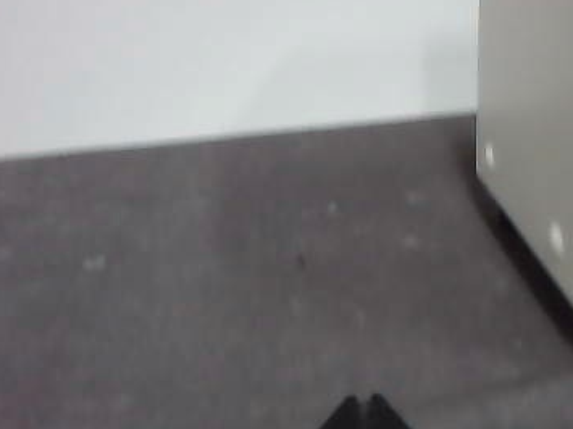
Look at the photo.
Operator: Judging by depth only, is the spot at pixel 29,231 nearer to the viewer than the spot at pixel 446,413? Yes or no?
Robot: No
Operator: Judging by depth only, is the spot at pixel 157,118 nearer to the viewer than the spot at pixel 538,128? Yes or no?
Robot: No
Operator: Judging by depth only, is the spot at pixel 165,197 nearer to the viewer than the spot at pixel 292,410? Yes or no?
Robot: No
